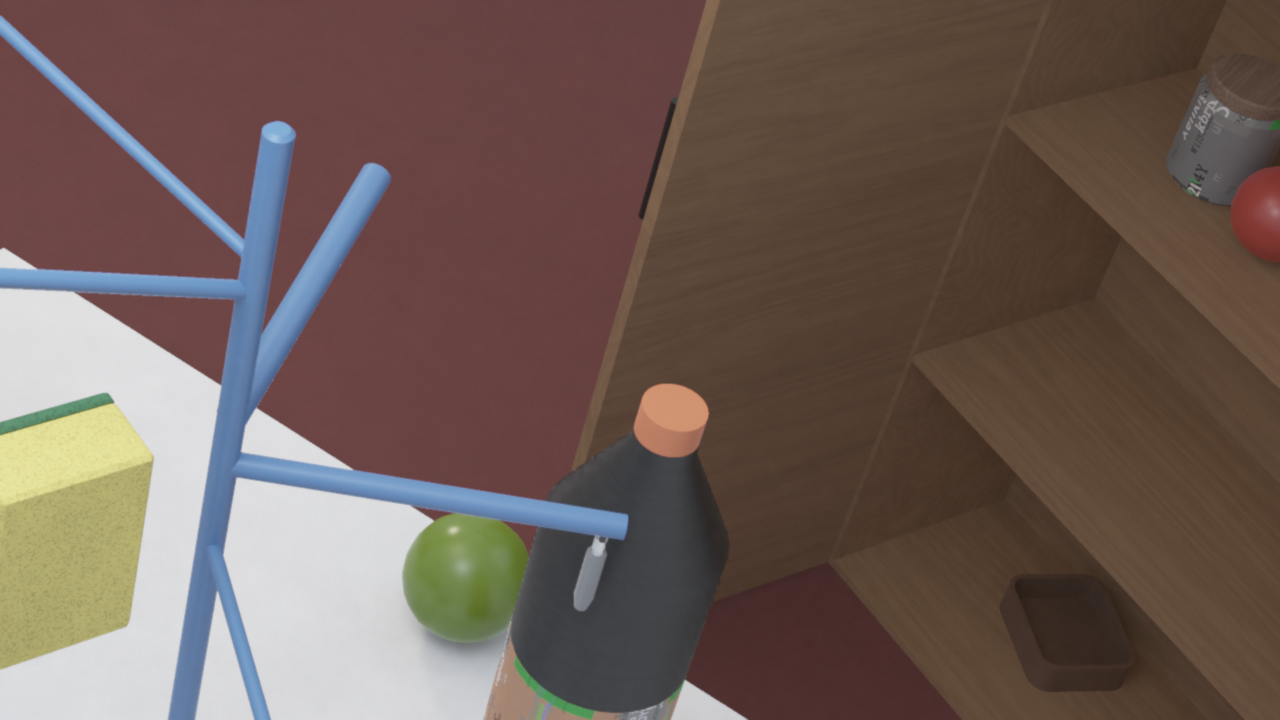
1. Report the depth value at the plug at pixel column 590, row 574.
[A] 1.71 meters [B] 1.15 meters
B
2. I need the actual distance from the ball at pixel column 464, row 577 to the plug at pixel column 590, row 574, not the on-screen one.
[A] 0.41 meters [B] 0.26 meters [C] 0.17 meters
B
3. Distance between point column 82, row 180 and the bottle at pixel column 635, row 585 please
[A] 1.11 meters [B] 1.76 meters [C] 0.70 meters
B
4. quick q: the ball at pixel column 464, row 577 farther from cam than the bottle at pixel column 635, row 585?
[A] No [B] Yes
B
